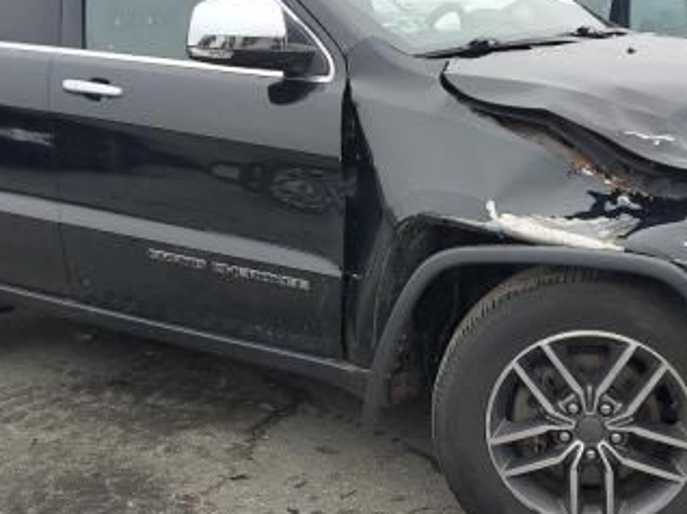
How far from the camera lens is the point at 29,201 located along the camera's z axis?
4068 mm

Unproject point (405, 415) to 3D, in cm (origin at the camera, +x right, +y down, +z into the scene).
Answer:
(23, 59, 417)

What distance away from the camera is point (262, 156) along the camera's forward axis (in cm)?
340

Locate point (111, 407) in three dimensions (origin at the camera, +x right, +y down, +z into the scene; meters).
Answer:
(-0.89, 0.58, 4.37)

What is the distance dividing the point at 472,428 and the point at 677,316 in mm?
626

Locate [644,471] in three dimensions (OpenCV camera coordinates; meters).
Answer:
(0.78, 0.56, 2.89)

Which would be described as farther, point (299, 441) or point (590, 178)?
point (299, 441)

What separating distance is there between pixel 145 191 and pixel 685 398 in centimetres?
185

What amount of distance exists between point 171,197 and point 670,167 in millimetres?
1651

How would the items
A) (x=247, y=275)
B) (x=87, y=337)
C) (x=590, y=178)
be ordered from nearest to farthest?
(x=590, y=178)
(x=247, y=275)
(x=87, y=337)

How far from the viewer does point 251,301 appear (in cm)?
353

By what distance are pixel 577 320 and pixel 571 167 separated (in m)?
0.39

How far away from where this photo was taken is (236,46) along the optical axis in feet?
10.7

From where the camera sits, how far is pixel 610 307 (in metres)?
2.79

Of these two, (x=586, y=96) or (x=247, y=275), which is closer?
(x=586, y=96)

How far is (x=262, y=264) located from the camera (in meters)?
3.46

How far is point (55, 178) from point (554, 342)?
1942mm

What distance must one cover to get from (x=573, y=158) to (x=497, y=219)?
9.7 inches

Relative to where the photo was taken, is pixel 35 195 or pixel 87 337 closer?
pixel 35 195

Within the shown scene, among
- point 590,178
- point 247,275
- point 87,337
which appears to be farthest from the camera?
point 87,337

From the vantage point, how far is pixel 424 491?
140 inches

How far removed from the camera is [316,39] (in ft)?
11.0

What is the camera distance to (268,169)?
3398 millimetres
